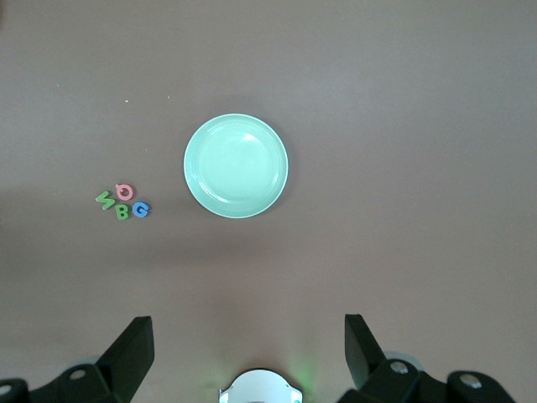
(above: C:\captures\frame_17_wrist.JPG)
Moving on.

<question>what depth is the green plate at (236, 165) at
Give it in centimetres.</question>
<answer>The image puts the green plate at (236, 165) at a depth of 63.6 cm.</answer>
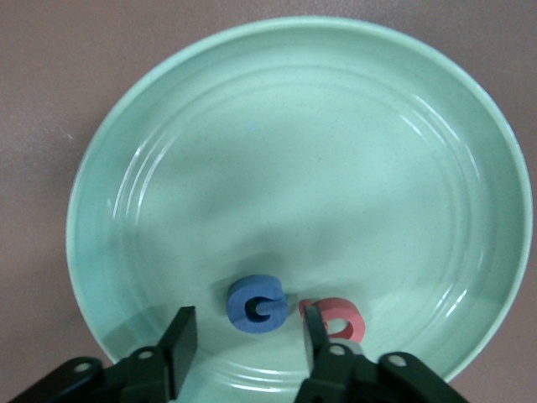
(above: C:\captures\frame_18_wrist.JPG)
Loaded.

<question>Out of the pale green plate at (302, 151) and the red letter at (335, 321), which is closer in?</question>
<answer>For the pale green plate at (302, 151) versus the red letter at (335, 321), closer to the camera is the pale green plate.</answer>
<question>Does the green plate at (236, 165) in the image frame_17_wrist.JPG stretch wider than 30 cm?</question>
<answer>Nope</answer>
